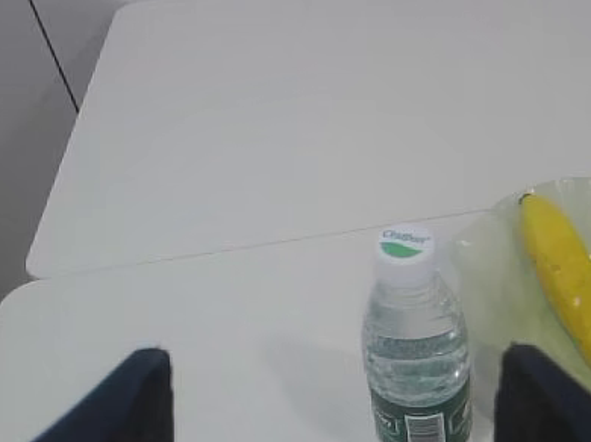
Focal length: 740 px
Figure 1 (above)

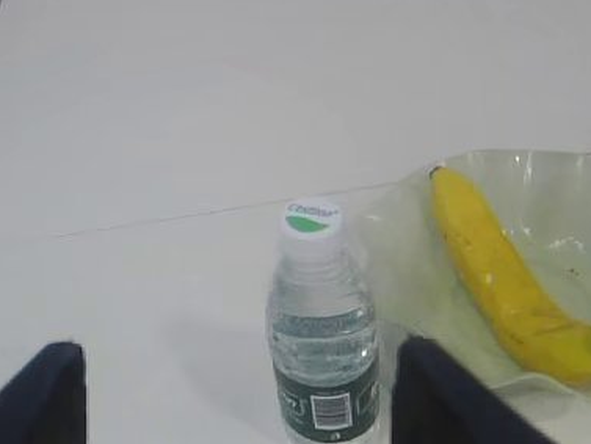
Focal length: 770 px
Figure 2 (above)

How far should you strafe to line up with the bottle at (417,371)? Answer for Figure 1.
48 mm to the right

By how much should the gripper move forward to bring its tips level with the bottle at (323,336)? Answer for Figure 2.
approximately 232 mm

